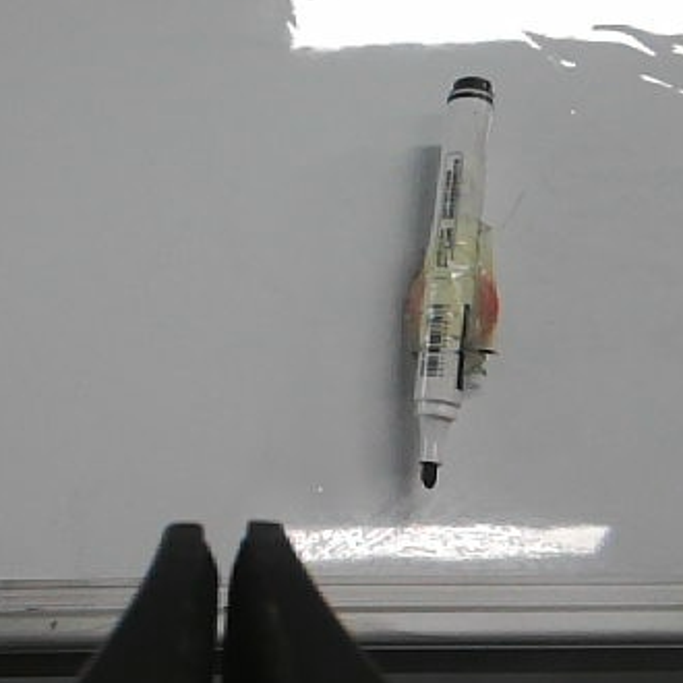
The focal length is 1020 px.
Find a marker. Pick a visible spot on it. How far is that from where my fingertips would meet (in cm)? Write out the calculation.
Where the fingertips would meet: at (221, 596), depth ~ 11.6 cm
Marker: at (460, 305), depth ~ 32.3 cm
Ahead = object depth - fingertip depth = 32.3 - 11.6 = 20.7 cm
Right of the fingertips ~ 7.5 cm
Down from the fingertips ~ -3.3 cm
Total distance = sqrt(ahead**2 + right**2 + down**2) = sqrt(20.7**2 + 7.5**2 + (-3.3)**2) = 22.3 cm
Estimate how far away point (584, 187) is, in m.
0.362
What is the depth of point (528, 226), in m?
0.357
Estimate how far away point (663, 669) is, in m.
0.322
